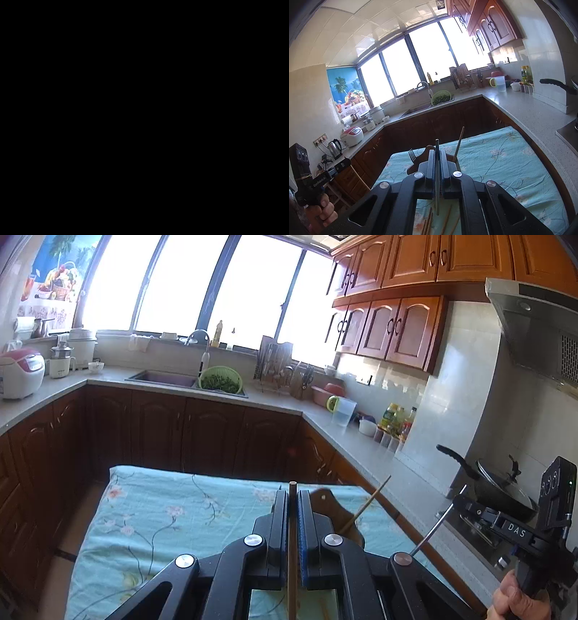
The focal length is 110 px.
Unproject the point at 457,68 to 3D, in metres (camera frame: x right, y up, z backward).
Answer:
(0.345, 0.876, -1.594)

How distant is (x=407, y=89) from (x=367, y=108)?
98.5cm

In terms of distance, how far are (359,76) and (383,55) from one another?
74.0 cm

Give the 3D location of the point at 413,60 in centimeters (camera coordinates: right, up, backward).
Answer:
(-43.1, 120.9, -184.6)

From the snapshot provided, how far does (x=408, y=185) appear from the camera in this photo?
0.06 m

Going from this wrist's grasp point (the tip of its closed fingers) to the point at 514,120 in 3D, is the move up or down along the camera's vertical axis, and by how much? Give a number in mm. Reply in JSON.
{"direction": "up", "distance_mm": 52}

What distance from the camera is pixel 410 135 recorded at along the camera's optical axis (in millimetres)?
1547

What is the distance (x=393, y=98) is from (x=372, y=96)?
60.7 cm

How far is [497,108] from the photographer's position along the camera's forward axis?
0.75 m

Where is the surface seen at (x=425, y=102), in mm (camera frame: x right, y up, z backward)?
(-179, 374, -1982)

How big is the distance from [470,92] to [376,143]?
144.0cm

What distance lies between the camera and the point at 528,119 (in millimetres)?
402

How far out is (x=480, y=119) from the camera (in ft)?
4.38

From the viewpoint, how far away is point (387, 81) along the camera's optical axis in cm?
205.7

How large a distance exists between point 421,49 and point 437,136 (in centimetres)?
163.3

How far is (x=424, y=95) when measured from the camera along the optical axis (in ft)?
6.40

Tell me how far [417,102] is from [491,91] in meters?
1.32

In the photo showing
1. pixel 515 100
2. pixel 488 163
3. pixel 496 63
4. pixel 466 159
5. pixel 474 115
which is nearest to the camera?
pixel 488 163

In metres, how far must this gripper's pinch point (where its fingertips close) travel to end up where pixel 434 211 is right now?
0.27

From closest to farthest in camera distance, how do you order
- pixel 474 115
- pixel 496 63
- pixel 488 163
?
pixel 488 163, pixel 474 115, pixel 496 63

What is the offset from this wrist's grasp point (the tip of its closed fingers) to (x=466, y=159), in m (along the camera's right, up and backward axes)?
(0.126, -0.112, -0.299)

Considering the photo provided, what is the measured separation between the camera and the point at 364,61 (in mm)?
1793

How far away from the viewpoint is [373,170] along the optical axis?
1.14 metres

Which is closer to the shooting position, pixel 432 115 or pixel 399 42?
pixel 432 115

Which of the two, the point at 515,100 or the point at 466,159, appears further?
the point at 515,100

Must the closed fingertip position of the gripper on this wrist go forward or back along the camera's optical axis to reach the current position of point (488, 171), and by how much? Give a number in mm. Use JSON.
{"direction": "forward", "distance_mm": 199}

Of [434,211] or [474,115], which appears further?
[474,115]
